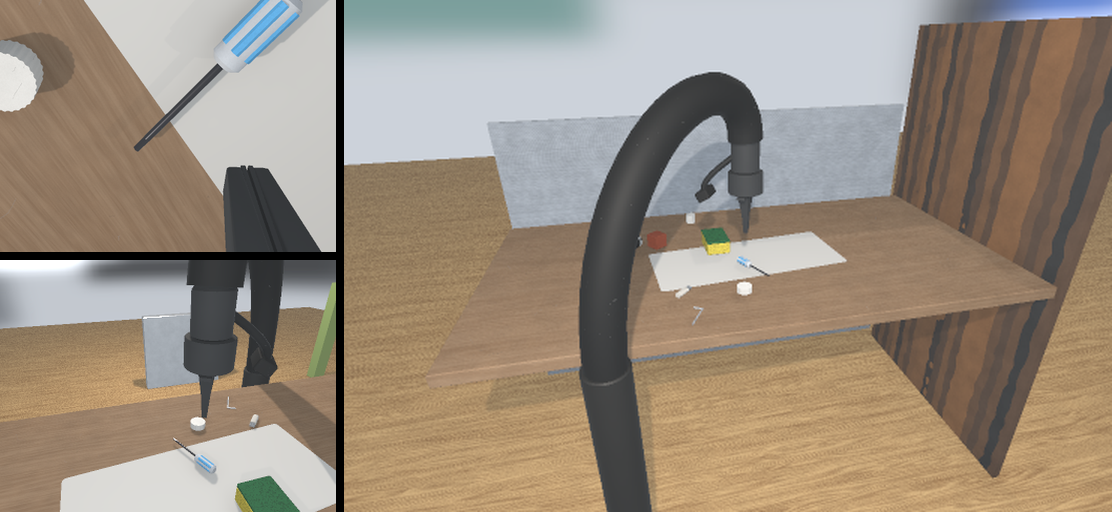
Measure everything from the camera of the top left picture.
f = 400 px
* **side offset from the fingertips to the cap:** 10 centimeters to the left
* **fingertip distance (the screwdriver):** 9 centimeters
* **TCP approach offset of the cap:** 9 centimeters
